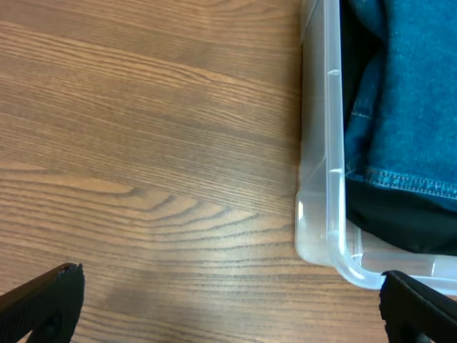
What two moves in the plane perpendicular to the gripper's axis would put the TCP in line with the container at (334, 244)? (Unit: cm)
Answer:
7.3 right; 6.7 down
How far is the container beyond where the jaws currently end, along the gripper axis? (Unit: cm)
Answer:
10.0
